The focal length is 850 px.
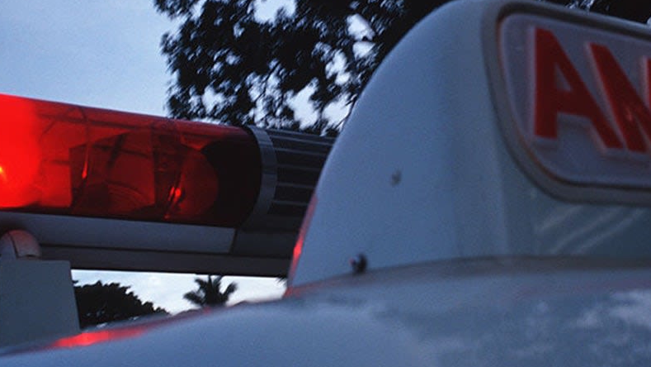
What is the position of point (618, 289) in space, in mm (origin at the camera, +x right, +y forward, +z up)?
(377, 1076, -137)

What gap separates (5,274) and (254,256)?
1199mm

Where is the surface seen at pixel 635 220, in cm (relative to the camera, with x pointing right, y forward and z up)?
(51, 138, -6)

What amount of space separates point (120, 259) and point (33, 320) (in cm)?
82

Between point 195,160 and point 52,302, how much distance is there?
91 centimetres

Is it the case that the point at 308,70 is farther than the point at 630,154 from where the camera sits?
Yes

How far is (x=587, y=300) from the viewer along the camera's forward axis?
1.02m

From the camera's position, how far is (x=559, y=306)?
99 centimetres

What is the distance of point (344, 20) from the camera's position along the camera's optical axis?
1445 centimetres

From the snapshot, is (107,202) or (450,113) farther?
(107,202)

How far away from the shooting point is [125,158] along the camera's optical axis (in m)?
3.25

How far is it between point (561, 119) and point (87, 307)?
5.20m

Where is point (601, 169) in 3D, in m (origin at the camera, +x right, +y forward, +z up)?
(0.46, 1.39, 0.02)

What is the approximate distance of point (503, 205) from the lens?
1.30m

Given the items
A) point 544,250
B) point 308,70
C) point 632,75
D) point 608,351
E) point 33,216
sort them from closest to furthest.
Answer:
point 608,351, point 544,250, point 632,75, point 33,216, point 308,70

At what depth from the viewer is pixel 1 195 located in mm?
2977

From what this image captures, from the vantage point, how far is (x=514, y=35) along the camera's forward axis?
153 centimetres

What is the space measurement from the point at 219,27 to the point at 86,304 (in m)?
10.0

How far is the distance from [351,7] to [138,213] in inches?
449

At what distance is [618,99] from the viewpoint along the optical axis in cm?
149

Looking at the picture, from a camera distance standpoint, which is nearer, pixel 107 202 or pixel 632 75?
pixel 632 75

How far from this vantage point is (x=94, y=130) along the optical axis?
3.20 metres

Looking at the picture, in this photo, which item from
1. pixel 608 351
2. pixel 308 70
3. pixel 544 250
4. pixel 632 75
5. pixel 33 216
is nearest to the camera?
pixel 608 351
